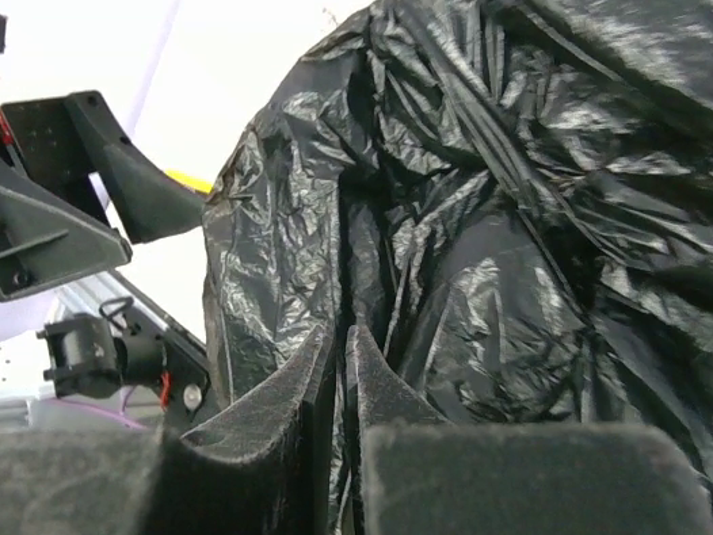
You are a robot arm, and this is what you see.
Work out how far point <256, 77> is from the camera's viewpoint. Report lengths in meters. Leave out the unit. 0.657
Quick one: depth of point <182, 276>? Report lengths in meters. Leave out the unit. 0.692
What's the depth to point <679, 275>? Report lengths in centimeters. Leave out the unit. 15.7
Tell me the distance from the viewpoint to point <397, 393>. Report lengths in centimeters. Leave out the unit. 9.3
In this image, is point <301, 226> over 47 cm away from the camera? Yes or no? no
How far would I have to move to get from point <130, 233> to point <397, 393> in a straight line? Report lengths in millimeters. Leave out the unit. 288
